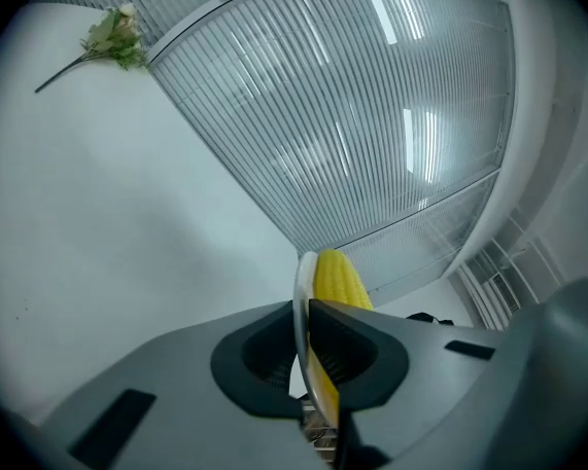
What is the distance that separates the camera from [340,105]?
1.205 ft

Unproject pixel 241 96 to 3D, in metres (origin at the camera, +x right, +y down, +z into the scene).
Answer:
(-0.152, -0.380, 0.329)

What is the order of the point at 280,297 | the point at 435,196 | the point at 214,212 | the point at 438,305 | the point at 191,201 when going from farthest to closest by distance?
the point at 438,305
the point at 435,196
the point at 280,297
the point at 214,212
the point at 191,201

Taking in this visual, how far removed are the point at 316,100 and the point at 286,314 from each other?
1.693ft

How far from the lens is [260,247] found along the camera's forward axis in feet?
1.599

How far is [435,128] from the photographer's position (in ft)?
1.307

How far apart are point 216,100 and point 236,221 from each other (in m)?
0.353

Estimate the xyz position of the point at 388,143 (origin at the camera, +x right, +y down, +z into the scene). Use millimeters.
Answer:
(345, -337, 458)

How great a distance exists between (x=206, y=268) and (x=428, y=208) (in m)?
1.075

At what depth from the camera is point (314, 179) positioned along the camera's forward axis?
1.817ft

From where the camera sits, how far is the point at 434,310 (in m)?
1.909

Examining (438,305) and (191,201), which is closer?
(191,201)

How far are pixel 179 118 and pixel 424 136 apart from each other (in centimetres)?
83.9

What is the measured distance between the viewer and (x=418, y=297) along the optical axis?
2088 mm

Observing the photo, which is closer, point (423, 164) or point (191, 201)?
point (191, 201)

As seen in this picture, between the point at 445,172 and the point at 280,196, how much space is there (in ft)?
2.762

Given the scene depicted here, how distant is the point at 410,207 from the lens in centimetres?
70.9

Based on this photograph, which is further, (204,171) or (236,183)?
(236,183)

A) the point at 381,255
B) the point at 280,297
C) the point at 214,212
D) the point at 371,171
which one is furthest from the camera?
the point at 381,255

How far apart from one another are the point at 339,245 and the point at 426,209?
1.885ft

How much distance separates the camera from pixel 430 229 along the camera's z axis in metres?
0.890

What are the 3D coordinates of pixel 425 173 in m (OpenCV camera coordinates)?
(0.618, -0.289, 0.556)

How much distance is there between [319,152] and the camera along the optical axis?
1.572 ft
